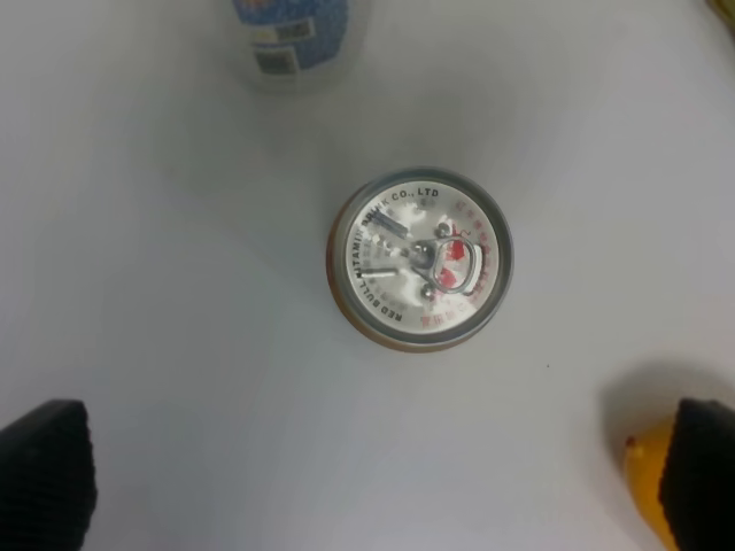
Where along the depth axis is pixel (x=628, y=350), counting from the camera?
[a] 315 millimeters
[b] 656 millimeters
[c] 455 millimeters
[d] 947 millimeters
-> a
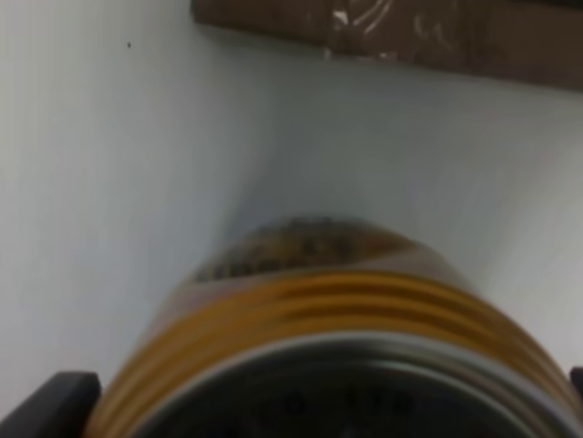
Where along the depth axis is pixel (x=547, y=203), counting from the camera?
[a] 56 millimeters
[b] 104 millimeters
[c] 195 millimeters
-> c
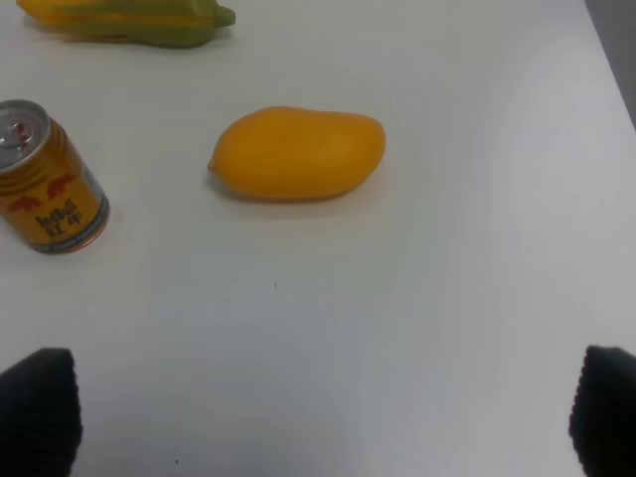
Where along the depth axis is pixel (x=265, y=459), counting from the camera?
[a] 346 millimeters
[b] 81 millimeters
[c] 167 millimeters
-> a
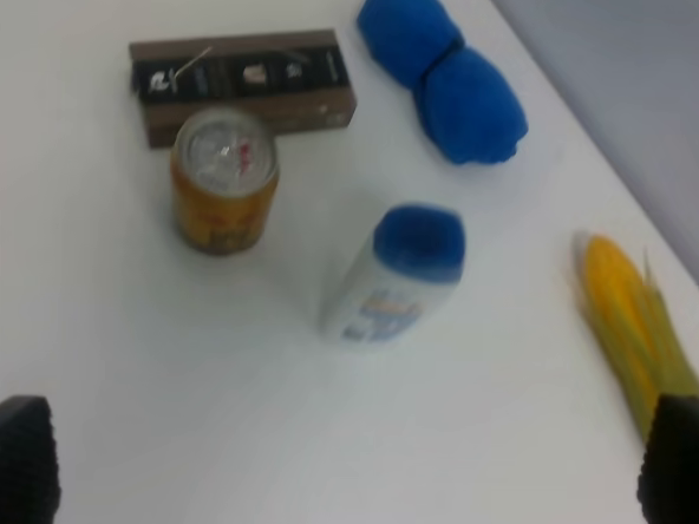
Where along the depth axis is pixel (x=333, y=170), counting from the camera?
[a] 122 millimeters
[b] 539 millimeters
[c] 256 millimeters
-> b
